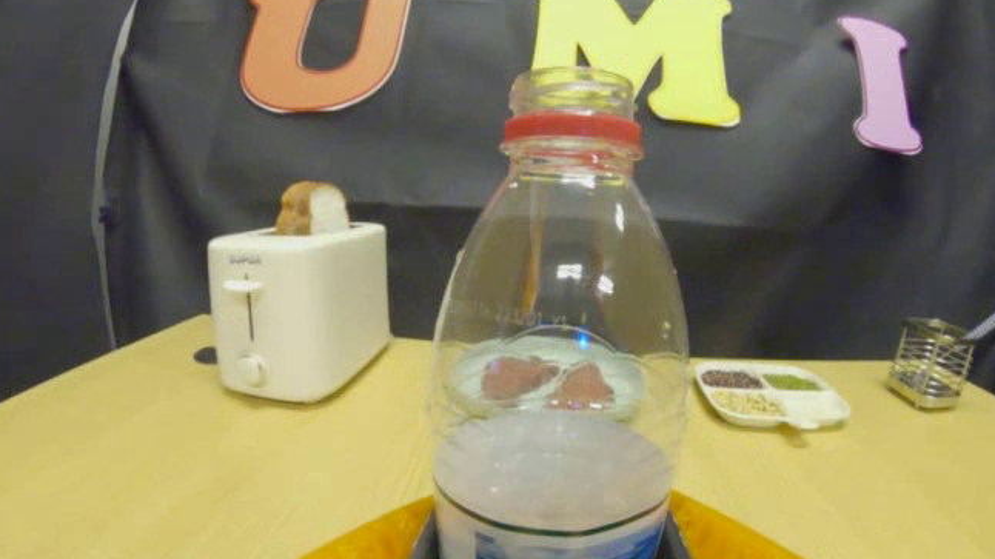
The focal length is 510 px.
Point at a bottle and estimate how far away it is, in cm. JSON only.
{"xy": [561, 331], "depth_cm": 9.0}
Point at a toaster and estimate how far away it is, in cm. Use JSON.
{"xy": [293, 282], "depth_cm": 38.2}
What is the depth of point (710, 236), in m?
0.707
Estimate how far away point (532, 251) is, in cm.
9.3
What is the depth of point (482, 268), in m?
0.097
